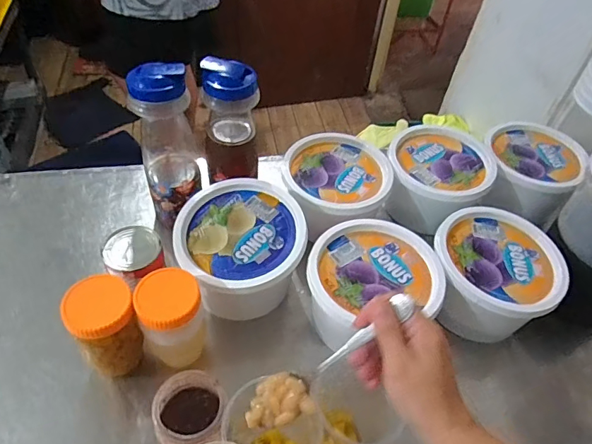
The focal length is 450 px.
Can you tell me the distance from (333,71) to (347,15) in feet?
1.038

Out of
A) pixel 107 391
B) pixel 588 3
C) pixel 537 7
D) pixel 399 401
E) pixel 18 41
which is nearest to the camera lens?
pixel 399 401

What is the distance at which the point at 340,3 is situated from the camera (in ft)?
7.635

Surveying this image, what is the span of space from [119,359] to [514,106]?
1.352 metres

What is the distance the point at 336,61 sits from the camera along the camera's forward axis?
257.6 centimetres

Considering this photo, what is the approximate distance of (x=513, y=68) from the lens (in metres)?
1.362

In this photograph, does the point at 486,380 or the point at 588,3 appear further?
the point at 588,3

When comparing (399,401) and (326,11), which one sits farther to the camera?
(326,11)

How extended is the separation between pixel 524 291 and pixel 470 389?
0.156 m

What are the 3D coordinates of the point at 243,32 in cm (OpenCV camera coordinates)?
(-26.1, -93.9, 221.5)

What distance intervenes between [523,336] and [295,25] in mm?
2058

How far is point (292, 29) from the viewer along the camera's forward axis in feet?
7.648

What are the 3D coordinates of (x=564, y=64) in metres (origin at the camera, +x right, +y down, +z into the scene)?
(0.693, -0.406, 1.157)

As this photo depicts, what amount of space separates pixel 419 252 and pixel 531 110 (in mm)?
976

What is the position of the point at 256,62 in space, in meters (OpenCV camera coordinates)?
(-0.210, -0.838, 2.354)

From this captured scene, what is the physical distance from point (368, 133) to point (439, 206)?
860 mm

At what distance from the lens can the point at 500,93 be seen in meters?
1.448

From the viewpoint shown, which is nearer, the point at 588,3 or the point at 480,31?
the point at 588,3

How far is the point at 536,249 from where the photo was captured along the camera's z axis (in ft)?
2.120

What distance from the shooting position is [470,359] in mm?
638

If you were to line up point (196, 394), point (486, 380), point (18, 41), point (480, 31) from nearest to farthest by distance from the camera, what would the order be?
point (196, 394) → point (486, 380) → point (480, 31) → point (18, 41)

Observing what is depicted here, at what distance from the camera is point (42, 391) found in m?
0.558

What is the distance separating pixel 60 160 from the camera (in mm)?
2263
